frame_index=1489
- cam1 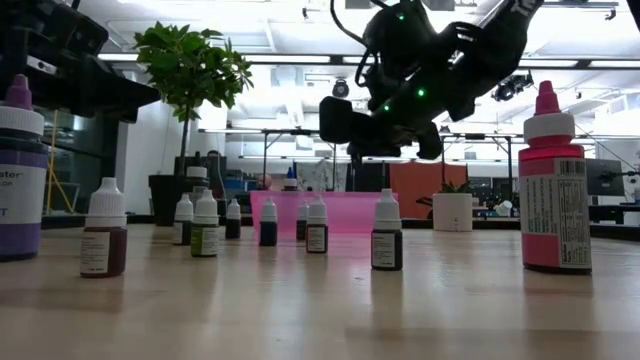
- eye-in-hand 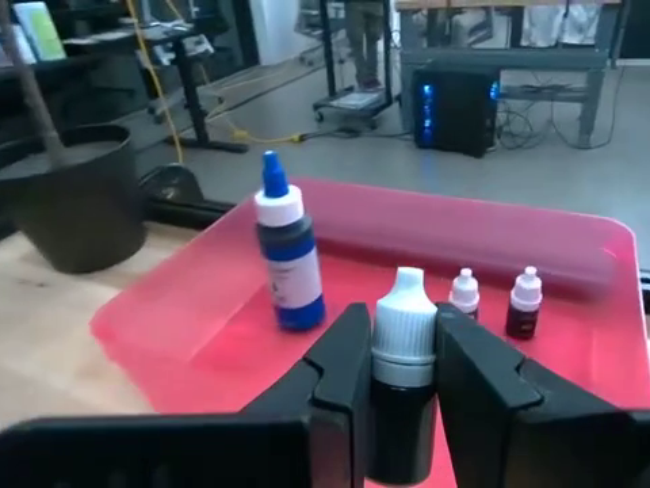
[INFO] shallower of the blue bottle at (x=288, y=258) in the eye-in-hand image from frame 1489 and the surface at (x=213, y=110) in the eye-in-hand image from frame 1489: the blue bottle at (x=288, y=258) in the eye-in-hand image from frame 1489
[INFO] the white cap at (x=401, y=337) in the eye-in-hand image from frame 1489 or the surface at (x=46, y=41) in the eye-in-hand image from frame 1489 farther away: the surface at (x=46, y=41) in the eye-in-hand image from frame 1489
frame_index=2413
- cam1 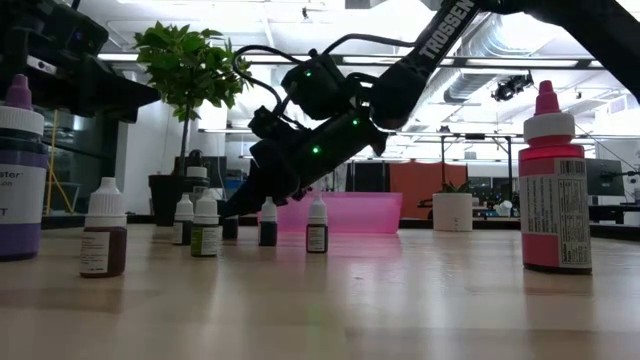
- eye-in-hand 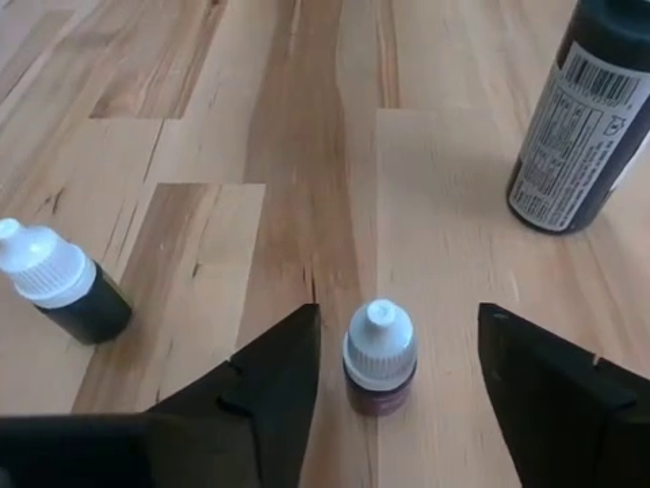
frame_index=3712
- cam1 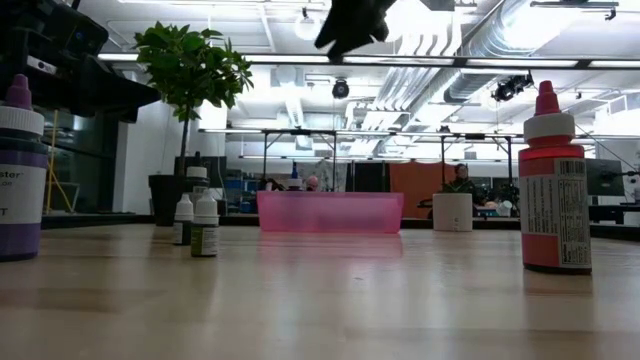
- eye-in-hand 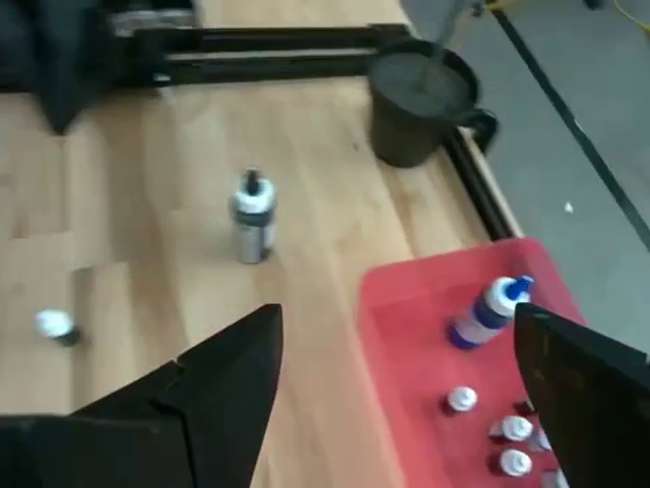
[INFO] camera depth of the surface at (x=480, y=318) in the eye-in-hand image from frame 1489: 0.29 metres
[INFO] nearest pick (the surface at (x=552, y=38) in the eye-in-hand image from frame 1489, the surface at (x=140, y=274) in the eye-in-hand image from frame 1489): the surface at (x=140, y=274) in the eye-in-hand image from frame 1489
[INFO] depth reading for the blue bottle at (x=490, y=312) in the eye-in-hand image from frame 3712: 0.34 metres
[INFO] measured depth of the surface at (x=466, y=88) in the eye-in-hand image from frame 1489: 2.41 metres
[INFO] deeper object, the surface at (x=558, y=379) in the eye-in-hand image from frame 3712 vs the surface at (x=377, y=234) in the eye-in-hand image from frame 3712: the surface at (x=377, y=234) in the eye-in-hand image from frame 3712
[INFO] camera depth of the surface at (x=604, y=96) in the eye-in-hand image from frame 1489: 3.15 metres
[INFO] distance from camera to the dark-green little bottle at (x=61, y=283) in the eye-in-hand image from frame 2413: 0.12 metres
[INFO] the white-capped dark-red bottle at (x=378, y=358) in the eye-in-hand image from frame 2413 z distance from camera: 0.09 metres
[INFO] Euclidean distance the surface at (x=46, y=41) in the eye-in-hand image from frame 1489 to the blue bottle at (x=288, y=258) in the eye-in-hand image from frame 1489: 2.14 metres
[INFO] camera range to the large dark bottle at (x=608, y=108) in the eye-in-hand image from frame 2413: 0.11 metres
